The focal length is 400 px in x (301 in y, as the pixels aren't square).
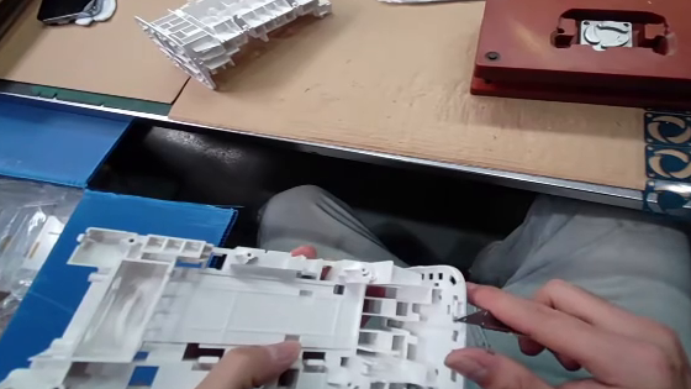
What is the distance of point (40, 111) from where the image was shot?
0.515 m

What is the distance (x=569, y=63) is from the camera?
28.0 centimetres

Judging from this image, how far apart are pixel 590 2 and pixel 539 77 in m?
0.101

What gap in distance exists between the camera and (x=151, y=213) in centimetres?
37.0

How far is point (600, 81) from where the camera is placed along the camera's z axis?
0.926ft

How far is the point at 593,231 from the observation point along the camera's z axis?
0.420 meters

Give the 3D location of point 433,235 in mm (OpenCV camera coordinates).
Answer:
(229, 135, 1033)

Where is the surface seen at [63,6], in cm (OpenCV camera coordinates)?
(-33.8, -30.1, 47.4)

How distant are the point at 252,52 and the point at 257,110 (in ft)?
0.308

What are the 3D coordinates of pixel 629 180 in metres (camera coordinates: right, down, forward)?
(0.238, -0.015, 0.310)

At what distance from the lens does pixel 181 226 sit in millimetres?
349

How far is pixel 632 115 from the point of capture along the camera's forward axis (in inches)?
12.54

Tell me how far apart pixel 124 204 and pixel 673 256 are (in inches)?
21.18

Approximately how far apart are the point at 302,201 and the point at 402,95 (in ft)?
0.878

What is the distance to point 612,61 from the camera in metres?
0.272

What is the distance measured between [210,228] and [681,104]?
414mm

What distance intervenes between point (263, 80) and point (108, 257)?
28.2 centimetres

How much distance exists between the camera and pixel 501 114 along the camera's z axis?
1.136ft
